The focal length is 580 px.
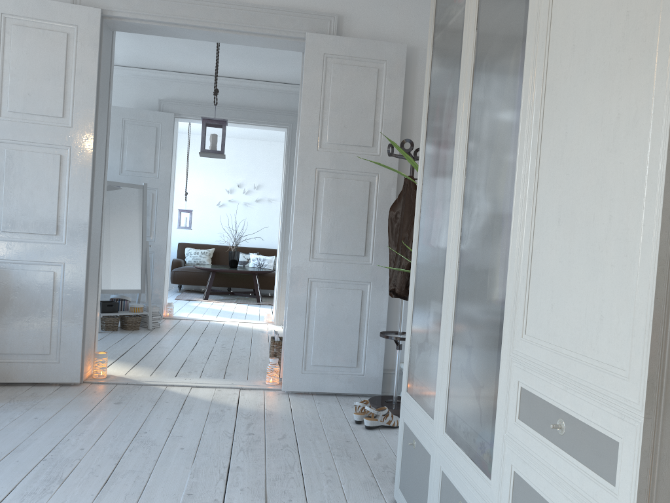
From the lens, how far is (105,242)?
572 centimetres

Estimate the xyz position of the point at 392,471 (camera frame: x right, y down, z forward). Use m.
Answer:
(0.26, 0.94, 2.62)

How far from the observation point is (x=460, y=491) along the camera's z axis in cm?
162

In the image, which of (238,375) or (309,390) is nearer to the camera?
(309,390)

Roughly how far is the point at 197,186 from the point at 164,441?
327 inches

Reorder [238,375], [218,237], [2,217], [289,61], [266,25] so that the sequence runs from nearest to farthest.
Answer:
[2,217] < [266,25] < [238,375] < [289,61] < [218,237]

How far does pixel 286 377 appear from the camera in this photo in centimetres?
380

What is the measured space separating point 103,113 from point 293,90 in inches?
130

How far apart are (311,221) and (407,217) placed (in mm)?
657

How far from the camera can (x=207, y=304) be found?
8455mm

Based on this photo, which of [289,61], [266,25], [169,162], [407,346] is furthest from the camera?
[169,162]

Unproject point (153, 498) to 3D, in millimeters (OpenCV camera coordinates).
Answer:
(-687, 892, 2195)

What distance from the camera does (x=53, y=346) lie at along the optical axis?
360 cm

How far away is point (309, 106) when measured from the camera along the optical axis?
3747 millimetres

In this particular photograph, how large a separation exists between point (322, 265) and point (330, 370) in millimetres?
696

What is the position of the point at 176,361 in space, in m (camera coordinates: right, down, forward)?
(-1.25, 0.78, 4.56)

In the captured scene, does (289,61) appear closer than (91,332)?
No

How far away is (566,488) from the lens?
1.08m

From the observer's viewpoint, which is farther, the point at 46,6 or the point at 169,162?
the point at 169,162

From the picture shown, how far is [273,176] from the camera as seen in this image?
424 inches

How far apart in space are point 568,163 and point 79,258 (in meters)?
3.20

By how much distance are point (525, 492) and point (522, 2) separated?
3359mm

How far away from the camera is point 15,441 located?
2.66 metres
